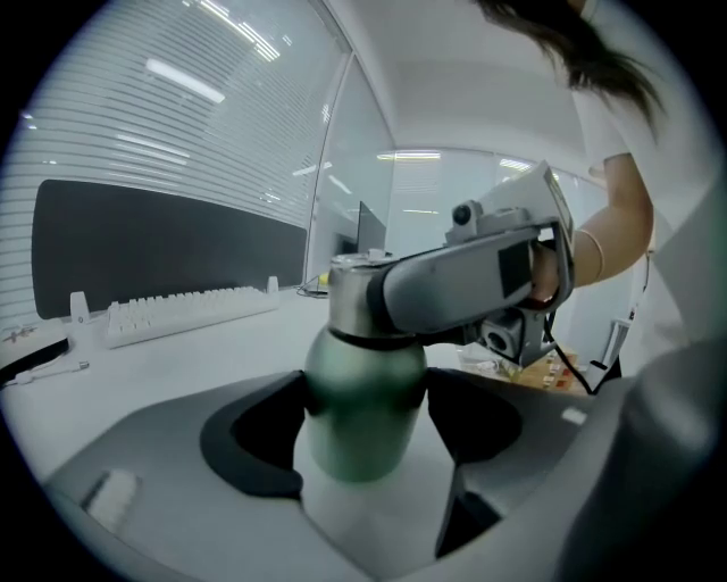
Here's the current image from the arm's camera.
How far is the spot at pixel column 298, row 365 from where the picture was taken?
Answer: In this image, the depth of the spot at pixel column 298, row 365 is roughly 19.6 cm.
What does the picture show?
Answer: Two grey gripper devices are working on a green bottle at a white office desk.
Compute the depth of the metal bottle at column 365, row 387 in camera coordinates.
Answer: From where the picture was taken, the metal bottle at column 365, row 387 is about 7.7 cm away.
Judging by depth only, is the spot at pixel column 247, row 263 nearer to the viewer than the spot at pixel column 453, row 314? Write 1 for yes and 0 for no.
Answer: 0
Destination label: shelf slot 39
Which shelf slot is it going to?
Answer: Slot 39
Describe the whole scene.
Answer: A fisheye view shows a green and silver bottle on a white desk, between the dark-padded jaws of a gripper. A second grey gripper device, held by a person on the right, reaches to the top of the bottle. A white keyboard and a dark screen are on the left, with glass walls and blinds behind.
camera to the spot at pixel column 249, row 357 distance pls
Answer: The distance between the camera and the spot at pixel column 249, row 357 comes out to 18.8 cm.
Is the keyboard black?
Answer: No, it's white.
